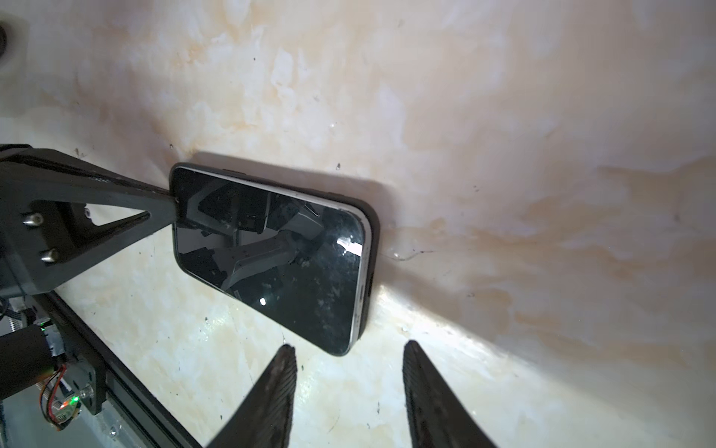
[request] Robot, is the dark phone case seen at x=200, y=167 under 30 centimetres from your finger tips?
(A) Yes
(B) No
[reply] (A) Yes
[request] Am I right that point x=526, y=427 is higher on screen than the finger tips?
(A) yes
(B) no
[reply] (B) no
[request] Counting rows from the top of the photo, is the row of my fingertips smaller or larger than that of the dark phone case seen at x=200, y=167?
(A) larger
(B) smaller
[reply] (A) larger
